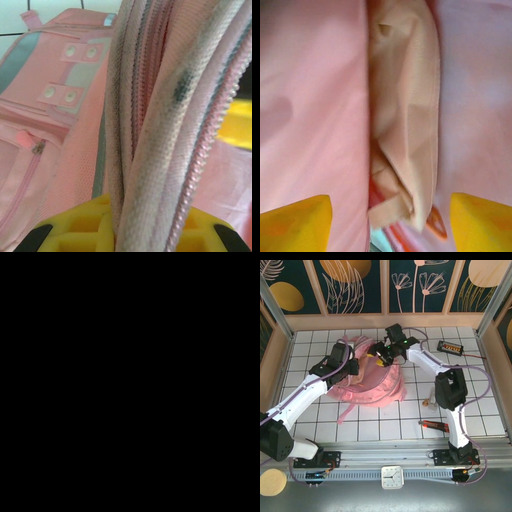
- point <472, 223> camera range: 6.9 cm
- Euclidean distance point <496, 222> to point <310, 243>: 6.4 cm
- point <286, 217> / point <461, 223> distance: 6.4 cm
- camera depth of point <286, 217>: 7.1 cm
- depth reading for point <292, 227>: 6.3 cm
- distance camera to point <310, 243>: 7.1 cm
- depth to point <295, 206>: 7.9 cm
